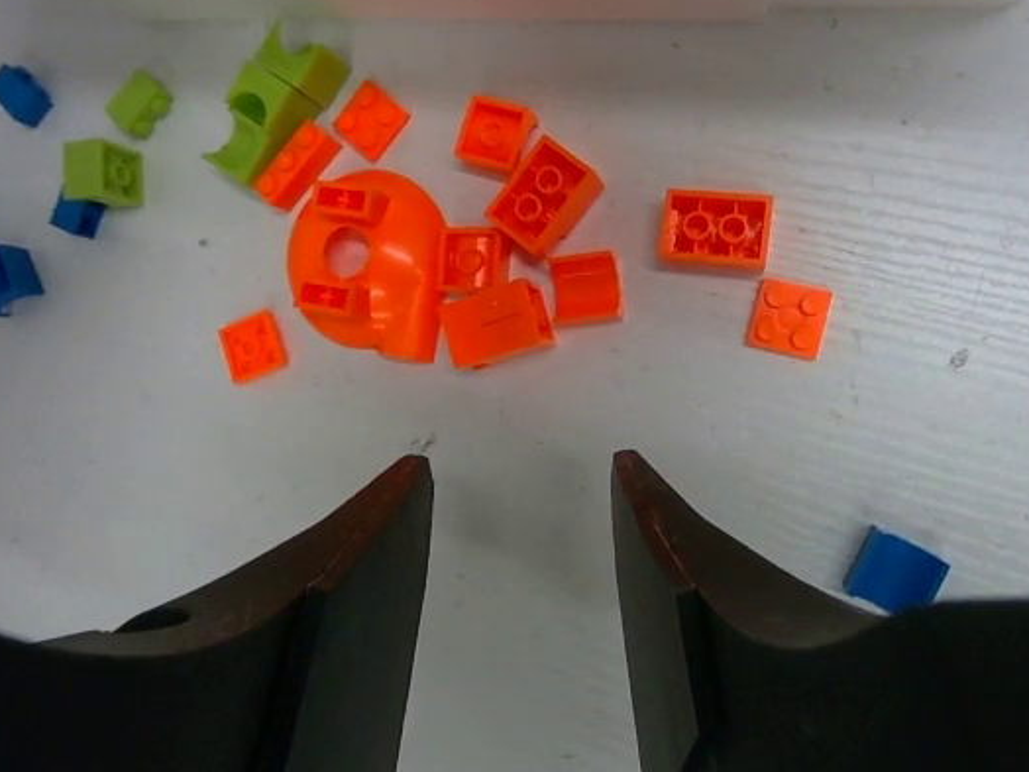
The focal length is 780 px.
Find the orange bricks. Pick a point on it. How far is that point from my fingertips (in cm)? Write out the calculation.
Where the fingertips would meet: pixel (520, 469), depth ≈ 14.9 cm
Orange bricks: pixel (544, 189), depth ≈ 18.0 cm
Ahead = object depth - fingertip depth = 18.0 - 14.9 = 3.1 cm
Right of the fingertips ≈ 0.5 cm
Down from the fingertips ≈ -6.1 cm
Total distance = √(ahead² + right² + down²) = √(3.1² + 0.5² + (-6.1)²) = 6.9 cm
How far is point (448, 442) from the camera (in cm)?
19.8
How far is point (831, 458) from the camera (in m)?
0.176
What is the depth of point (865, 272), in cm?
17.5
